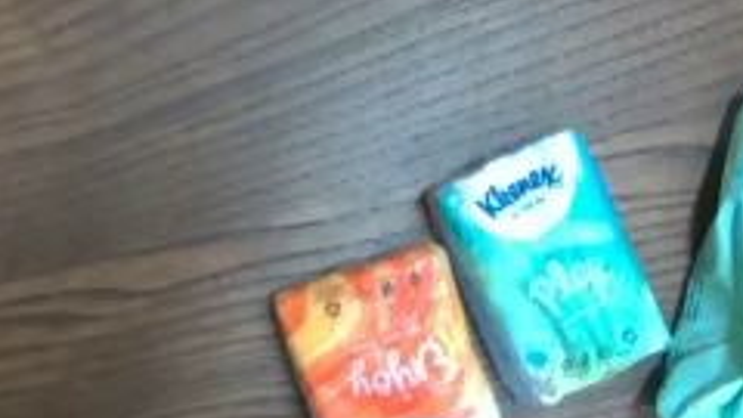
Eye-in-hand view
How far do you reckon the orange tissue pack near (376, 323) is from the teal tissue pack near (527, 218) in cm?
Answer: The Euclidean distance from the orange tissue pack near (376, 323) to the teal tissue pack near (527, 218) measures 5.5 cm.
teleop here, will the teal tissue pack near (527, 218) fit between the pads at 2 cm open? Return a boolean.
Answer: false
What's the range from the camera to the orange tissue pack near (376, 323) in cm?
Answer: In this image, the depth of the orange tissue pack near (376, 323) is roughly 29.3 cm.
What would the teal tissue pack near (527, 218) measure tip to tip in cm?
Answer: Judging from the image, the teal tissue pack near (527, 218) is about 7.2 cm long.
